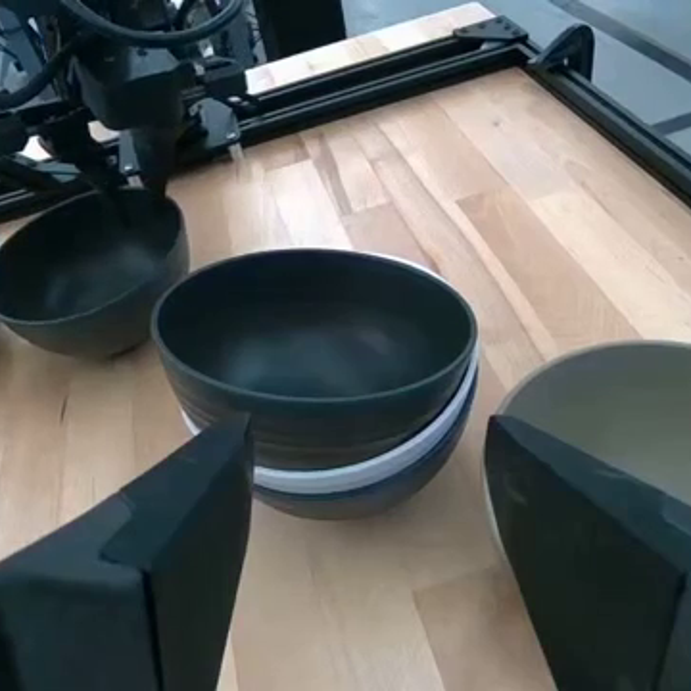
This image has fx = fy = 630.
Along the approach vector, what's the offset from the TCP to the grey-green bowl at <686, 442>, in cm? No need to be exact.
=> About 17 cm along the axis.
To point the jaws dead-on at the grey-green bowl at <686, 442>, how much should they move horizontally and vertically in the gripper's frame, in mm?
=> The gripper should go 169 mm right and 98 mm down.
